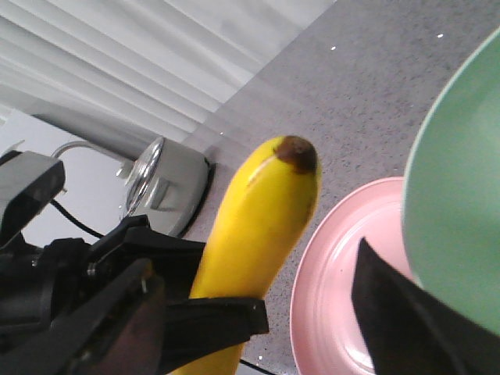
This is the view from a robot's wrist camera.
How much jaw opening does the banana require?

About 3.8 cm.

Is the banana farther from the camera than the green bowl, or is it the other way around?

The green bowl lies farther out.

